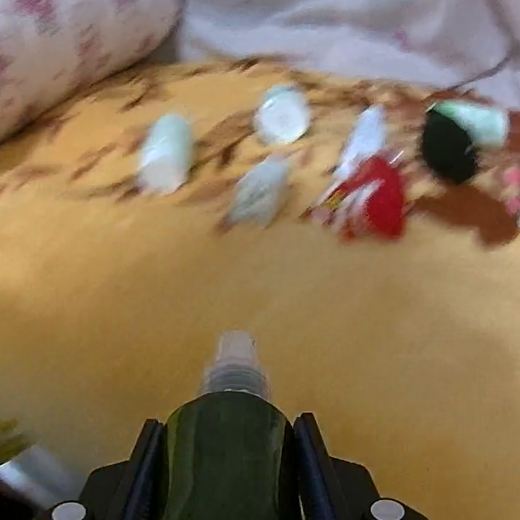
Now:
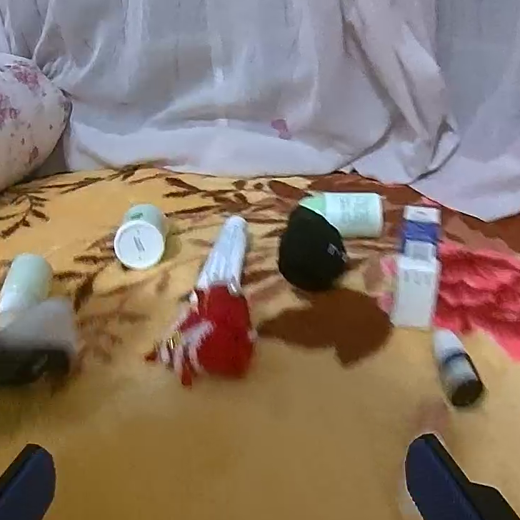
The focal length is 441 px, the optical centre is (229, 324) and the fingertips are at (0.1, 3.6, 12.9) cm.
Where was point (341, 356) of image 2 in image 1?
[482, 238]
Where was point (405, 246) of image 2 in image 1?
out of view
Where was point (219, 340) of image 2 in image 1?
[382, 203]
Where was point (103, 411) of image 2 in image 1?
[271, 252]
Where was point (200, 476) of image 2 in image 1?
[386, 309]
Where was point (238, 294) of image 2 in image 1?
[394, 170]
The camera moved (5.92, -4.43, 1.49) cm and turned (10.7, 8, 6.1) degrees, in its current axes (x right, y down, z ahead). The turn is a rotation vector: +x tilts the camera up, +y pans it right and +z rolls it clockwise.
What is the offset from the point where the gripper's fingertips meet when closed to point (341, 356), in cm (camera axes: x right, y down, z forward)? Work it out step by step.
Same point in image 1: (482, 238)
Lens distortion: too large to triangulate
Estimated depth ≈ 29.6 cm
Right of the camera = (x − centre x) × depth / focal length = (341 − 229) × 29.6 / 441 = 7.5 cm
Down from the camera = (y − centre y) × depth / focal length = (356 − 324) × 29.6 / 441 = 2.1 cm
Offset = (right, down, depth) − fingertips = (7.5, 2.1, 29.6) − (0.1, 3.6, 12.9) = (7.4, -1.5, 16.7) cm
Between the fingers? no
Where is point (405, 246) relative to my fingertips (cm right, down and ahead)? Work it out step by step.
Same point in image 1: out of view, so can't triangulate
Estimated depth ≈ 30.5 cm
Right of the camera ≈ 13.0 cm
Down from the camera ≈ -5.8 cm
Offset = (right, down, depth) − fingertips = (13.0, -5.8, 30.5) − (0.1, 3.6, 12.9) = (12.9, -9.4, 17.6) cm
Between the fingers? no
